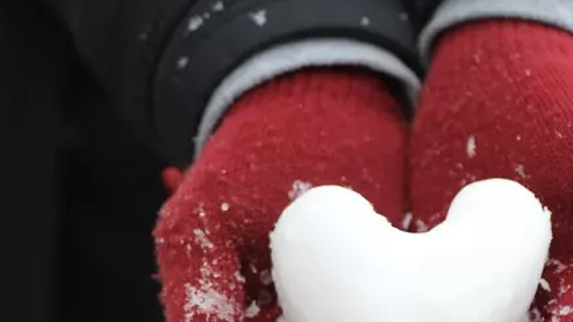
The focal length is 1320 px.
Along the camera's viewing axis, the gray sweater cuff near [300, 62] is 52 cm out.
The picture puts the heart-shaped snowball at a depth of 46 cm.
